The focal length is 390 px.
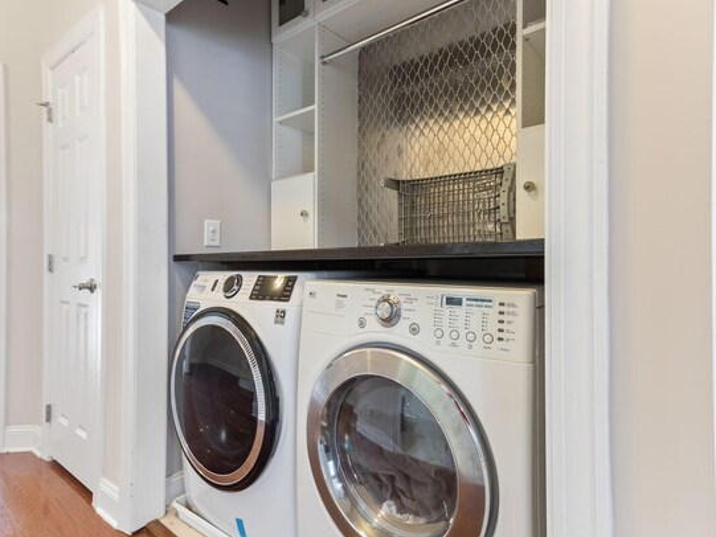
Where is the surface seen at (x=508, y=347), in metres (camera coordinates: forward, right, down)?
(0.74, 0.28, 0.15)

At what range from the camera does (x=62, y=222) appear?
203cm

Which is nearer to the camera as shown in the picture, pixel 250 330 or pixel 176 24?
pixel 250 330

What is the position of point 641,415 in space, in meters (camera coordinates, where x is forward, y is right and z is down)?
(0.55, 0.40, 0.21)

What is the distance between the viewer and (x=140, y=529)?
149cm

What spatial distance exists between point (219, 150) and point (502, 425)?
1.65 metres

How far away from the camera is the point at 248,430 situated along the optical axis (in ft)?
4.12

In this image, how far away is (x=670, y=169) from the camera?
529 millimetres

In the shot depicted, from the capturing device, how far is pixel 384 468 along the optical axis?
1002 mm

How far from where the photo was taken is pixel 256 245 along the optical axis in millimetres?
1990

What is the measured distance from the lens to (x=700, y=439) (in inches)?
20.2

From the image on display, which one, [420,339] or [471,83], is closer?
[420,339]

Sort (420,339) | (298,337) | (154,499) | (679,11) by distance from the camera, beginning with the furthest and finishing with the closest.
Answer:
(154,499) → (298,337) → (420,339) → (679,11)

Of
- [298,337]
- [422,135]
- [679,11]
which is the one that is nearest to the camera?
[679,11]

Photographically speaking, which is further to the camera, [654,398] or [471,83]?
[471,83]

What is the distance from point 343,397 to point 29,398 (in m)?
2.21

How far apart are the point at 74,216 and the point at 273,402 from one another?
1485 mm

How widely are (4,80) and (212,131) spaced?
1406 millimetres

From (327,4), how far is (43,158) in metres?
1.73

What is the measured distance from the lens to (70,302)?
1963mm

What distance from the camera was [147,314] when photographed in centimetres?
153

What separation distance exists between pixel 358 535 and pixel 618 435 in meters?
0.68

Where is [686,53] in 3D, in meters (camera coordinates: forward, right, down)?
(0.52, 0.44, -0.29)
